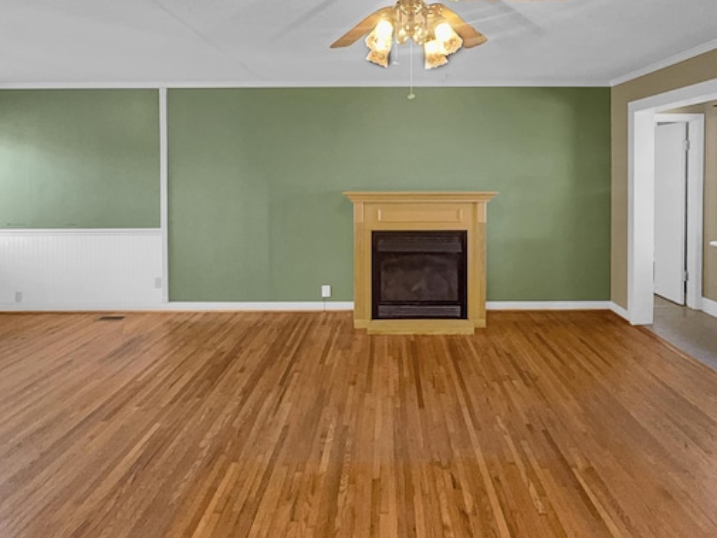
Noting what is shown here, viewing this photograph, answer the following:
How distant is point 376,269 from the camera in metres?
6.59

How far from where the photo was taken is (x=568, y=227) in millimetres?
7388

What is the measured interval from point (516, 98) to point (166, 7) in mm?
4010

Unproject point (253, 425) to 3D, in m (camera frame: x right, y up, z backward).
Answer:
(-0.55, -0.82, -3.99)

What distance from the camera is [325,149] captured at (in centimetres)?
740

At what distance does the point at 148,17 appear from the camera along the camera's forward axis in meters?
4.50

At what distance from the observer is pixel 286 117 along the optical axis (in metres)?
7.40

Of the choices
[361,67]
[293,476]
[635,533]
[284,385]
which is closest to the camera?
[635,533]

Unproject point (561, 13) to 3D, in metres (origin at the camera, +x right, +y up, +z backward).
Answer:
(1.15, 1.44, -4.31)

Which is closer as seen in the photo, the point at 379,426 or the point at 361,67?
the point at 379,426

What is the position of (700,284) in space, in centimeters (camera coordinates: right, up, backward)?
(326, -15, -715)

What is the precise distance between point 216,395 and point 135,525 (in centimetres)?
178

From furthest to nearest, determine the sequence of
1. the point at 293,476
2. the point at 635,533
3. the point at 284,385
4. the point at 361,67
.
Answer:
the point at 361,67
the point at 284,385
the point at 293,476
the point at 635,533

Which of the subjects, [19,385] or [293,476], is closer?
[293,476]

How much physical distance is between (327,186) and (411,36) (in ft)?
13.7

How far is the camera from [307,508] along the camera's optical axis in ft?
9.61

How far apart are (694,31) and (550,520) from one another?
11.2 ft

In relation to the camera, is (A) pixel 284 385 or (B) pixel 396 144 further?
(B) pixel 396 144

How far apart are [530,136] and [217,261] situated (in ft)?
10.7

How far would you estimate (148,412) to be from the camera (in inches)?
167

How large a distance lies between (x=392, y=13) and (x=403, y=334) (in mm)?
3427

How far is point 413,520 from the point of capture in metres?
2.80

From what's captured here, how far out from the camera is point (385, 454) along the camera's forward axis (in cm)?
352
